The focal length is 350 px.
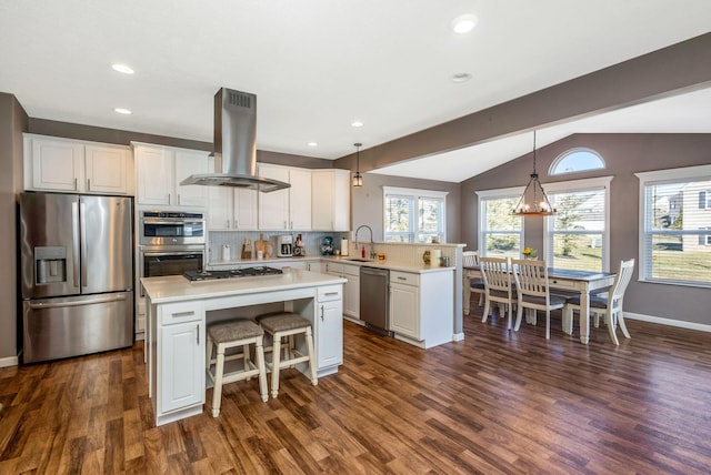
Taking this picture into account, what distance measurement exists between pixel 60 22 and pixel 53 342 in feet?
9.90

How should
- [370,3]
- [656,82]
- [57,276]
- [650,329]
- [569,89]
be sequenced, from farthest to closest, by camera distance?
1. [650,329]
2. [57,276]
3. [569,89]
4. [656,82]
5. [370,3]

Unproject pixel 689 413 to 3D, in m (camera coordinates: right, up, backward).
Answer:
(2.43, -1.28, -2.51)

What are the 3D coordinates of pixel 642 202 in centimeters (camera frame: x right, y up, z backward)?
(417, 51, -502)

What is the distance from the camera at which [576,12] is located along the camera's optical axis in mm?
1983

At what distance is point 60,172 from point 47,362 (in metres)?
1.99

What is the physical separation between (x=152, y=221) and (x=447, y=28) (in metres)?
3.66

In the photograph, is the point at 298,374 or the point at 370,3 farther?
the point at 298,374

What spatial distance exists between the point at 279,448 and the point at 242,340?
0.81m

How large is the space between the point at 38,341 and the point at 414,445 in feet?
12.3

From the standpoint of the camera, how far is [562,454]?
2049 mm

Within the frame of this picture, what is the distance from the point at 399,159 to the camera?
481cm

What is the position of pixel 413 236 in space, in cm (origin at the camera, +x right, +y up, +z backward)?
(121, 1, -718)

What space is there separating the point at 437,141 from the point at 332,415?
3199mm

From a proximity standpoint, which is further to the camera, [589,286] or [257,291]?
[589,286]

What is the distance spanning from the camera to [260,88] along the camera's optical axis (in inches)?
121

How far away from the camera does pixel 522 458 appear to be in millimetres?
2012

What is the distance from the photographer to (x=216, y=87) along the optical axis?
3.04m

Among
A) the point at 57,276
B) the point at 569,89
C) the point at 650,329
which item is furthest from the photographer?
the point at 650,329

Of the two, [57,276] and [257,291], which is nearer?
[257,291]

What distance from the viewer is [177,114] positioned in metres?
3.78

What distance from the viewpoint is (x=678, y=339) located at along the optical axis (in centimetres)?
419

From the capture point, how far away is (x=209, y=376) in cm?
286
